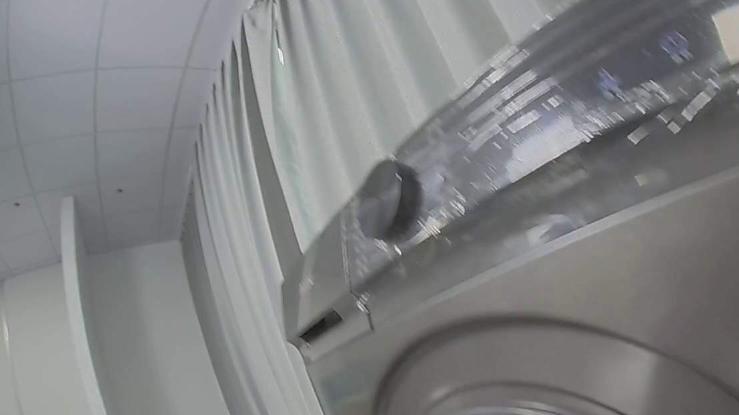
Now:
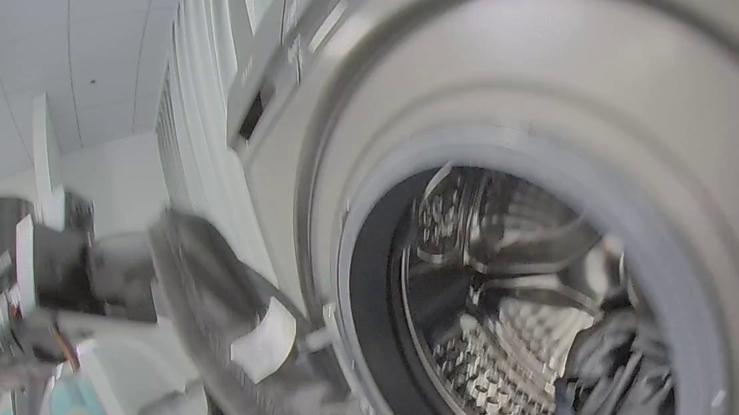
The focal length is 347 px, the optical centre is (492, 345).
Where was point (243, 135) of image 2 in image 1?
[306, 339]
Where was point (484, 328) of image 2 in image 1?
out of view
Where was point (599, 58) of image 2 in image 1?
[647, 396]
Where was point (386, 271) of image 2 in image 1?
out of view
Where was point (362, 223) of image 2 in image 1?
out of view
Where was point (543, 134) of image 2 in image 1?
out of view
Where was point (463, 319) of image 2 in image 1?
out of view
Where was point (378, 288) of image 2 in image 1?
out of view
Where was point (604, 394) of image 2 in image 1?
out of view
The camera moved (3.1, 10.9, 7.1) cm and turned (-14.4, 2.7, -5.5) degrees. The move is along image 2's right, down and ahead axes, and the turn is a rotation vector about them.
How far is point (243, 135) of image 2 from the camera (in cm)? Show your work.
Match in image 1: (306, 339)
Lens distortion: too large to triangulate
Depth by eye ~ 30.0 cm
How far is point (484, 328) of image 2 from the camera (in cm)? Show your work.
Match in image 1: out of view, so can't triangulate
Depth by eye ~ 62.6 cm
